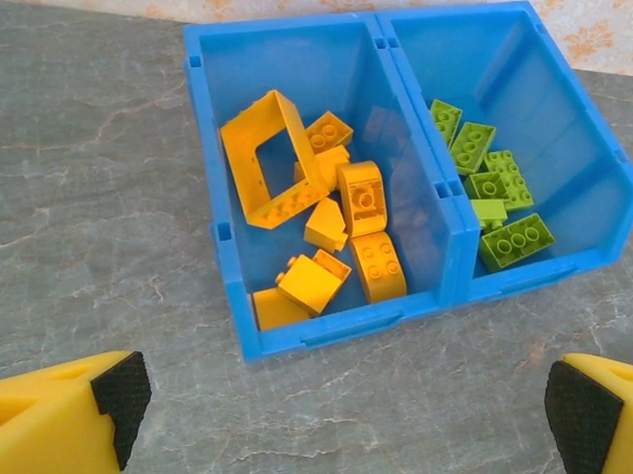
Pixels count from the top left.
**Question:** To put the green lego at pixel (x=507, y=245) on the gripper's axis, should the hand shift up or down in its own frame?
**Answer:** down

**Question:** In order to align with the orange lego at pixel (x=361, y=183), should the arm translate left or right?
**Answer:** right

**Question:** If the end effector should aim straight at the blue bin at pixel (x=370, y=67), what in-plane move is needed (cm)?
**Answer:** 1.8 cm to the right; 2.8 cm up

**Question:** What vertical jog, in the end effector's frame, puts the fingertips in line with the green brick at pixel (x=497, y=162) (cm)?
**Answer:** 6.7 cm down

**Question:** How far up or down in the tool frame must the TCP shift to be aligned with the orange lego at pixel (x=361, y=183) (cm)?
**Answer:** 5.9 cm down

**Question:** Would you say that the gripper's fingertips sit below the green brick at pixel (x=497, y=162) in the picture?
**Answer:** yes

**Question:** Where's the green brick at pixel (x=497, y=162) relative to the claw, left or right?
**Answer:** right

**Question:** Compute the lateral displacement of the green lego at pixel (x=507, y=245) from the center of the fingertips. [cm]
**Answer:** 14.1 cm to the right

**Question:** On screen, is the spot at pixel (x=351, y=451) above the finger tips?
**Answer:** no

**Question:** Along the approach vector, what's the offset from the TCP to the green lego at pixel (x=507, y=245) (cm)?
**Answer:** approx. 25.9 cm

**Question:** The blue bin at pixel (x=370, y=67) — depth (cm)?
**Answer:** approx. 34.9 cm

